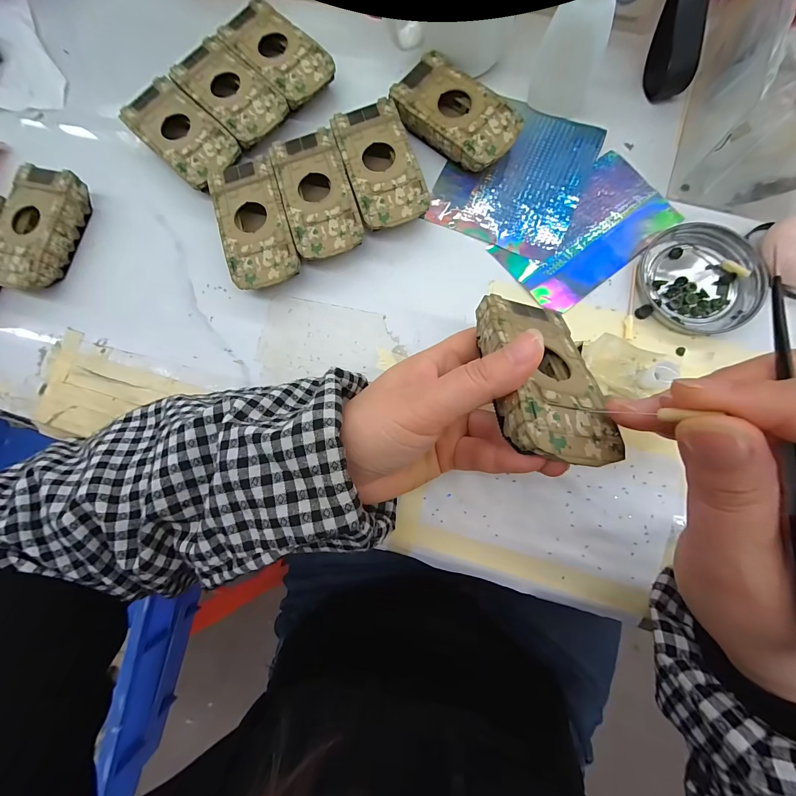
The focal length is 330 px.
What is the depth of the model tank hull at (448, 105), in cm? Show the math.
Edges: (403, 77), (508, 151)
Actual span ≈ 9.8 cm
Span in pixels = √((508 - 403)² + (151 - 77)²) = 128 px
Depth = focal length · actual span / span in pixels = 330 · 9.8 / 128 = 25.3 cm
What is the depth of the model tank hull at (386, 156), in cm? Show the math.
Edges: (360, 108), (402, 224)
Actual span ≈ 9.4 cm
Span in pixels = √((402 - 360)² + (224 - 108)²) = 123 px
Depth = focal length · actual span / span in pixels = 330 · 9.4 / 123 = 25.2 cm
